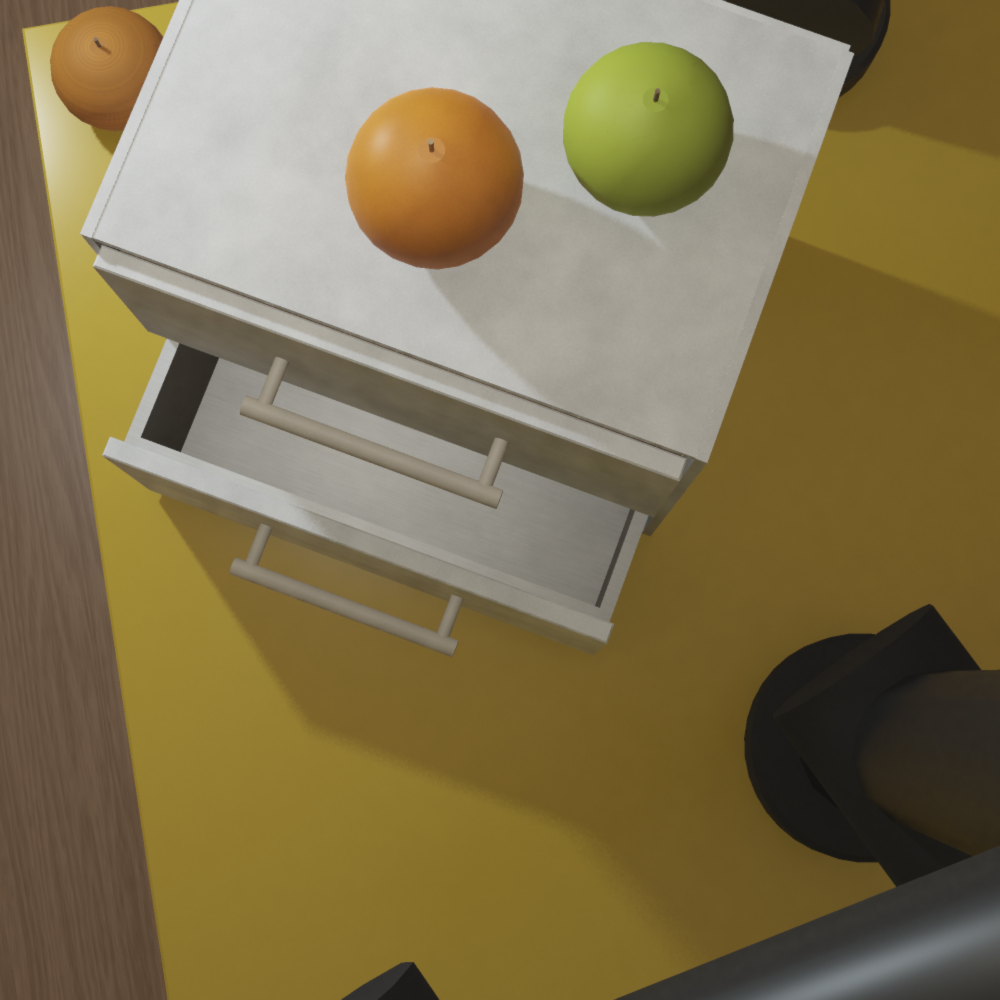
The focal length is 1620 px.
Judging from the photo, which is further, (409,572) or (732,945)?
(732,945)

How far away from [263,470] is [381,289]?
29.7cm

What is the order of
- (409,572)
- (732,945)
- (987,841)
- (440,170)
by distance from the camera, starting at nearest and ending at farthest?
1. (987,841)
2. (440,170)
3. (409,572)
4. (732,945)

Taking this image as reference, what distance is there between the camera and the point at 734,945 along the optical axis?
40.53 inches

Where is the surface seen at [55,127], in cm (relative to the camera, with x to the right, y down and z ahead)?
(-30.3, -25.4, 110.7)

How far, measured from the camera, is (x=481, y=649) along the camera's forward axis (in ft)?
3.465

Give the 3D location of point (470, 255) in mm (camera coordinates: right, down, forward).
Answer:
(-14, -114, 755)

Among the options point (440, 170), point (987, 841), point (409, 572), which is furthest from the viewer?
point (409, 572)

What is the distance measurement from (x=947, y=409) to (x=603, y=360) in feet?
1.251

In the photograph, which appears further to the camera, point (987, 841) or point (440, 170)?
point (440, 170)

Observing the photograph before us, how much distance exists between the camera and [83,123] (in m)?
1.107

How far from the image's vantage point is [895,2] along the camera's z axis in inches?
44.18

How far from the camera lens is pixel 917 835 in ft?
2.772

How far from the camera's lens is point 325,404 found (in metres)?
1.070

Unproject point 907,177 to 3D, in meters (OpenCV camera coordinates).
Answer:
(0.277, -0.219, 1.104)

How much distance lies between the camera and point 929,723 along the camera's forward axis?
2.263 feet

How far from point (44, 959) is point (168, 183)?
1097 mm

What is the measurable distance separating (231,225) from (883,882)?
0.585m

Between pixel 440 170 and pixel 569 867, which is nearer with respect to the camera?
pixel 440 170

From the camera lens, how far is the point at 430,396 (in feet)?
2.666

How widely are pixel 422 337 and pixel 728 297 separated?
0.496ft

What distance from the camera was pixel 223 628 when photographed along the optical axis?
1058 millimetres

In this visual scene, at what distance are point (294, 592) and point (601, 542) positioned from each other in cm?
20.7
